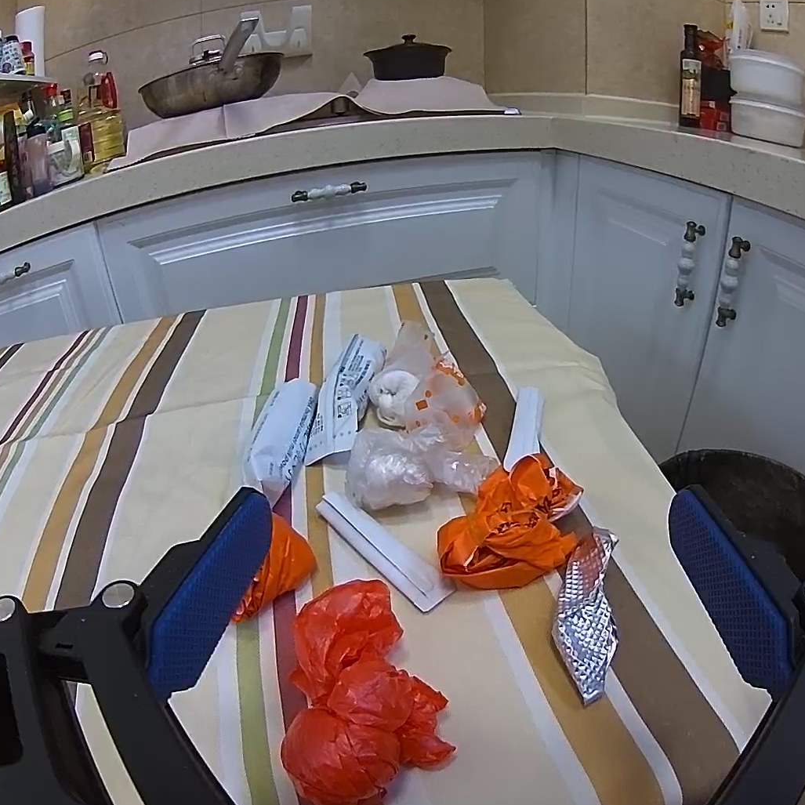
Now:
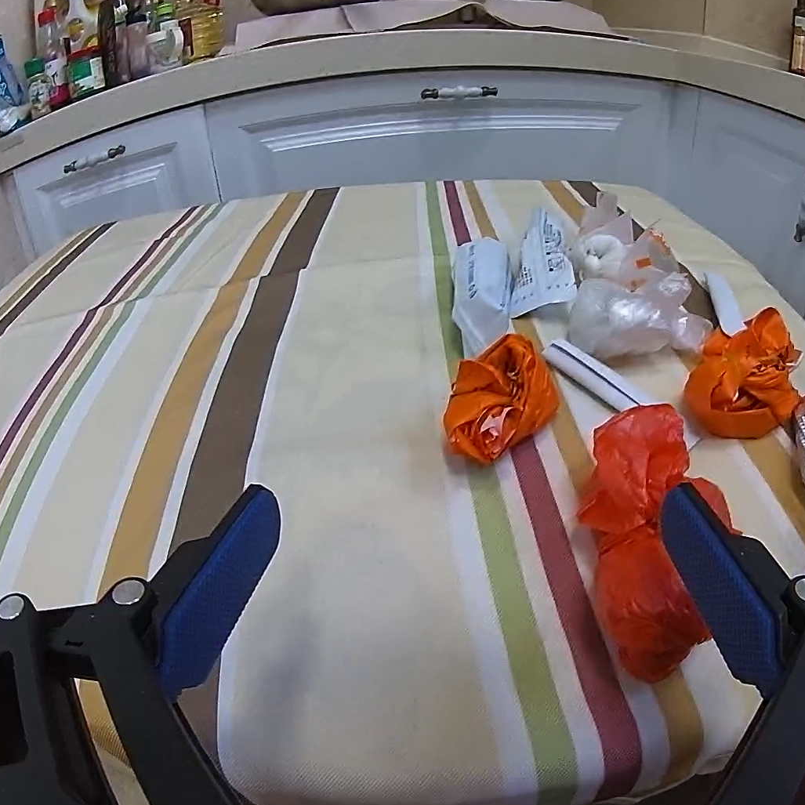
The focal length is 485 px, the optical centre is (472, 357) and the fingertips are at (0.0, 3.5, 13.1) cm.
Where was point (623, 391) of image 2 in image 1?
[377, 547]
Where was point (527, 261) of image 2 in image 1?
[321, 407]
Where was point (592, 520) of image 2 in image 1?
[299, 683]
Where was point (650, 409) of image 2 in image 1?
[350, 589]
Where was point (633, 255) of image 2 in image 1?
[415, 394]
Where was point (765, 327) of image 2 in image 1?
[521, 477]
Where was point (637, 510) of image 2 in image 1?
[318, 683]
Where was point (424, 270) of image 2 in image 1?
[245, 412]
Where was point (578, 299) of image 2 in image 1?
[353, 450]
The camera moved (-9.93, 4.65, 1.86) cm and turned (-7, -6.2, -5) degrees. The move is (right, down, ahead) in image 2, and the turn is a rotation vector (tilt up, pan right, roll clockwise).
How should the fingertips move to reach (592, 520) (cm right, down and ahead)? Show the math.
Match in image 1: (299, 683)
Lens distortion: too large to triangulate
Estimated depth: about 14.9 cm
Right of the camera: about 3.9 cm
Down from the camera: about 5.3 cm
Offset = (right, down, depth) - fingertips = (3.9, 5.3, 14.9) - (0.0, 3.5, 13.1) = (3.9, 1.8, 1.8) cm
Between the fingers? no
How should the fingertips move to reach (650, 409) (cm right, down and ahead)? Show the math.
Match in image 1: (350, 589)
Lens distortion: too large to triangulate
Estimated depth: about 16.5 cm
Right of the camera: about 6.4 cm
Down from the camera: about 1.9 cm
Offset = (right, down, depth) - fingertips = (6.4, 1.9, 16.5) - (0.0, 3.5, 13.1) = (6.4, -1.6, 3.4) cm
Between the fingers? no
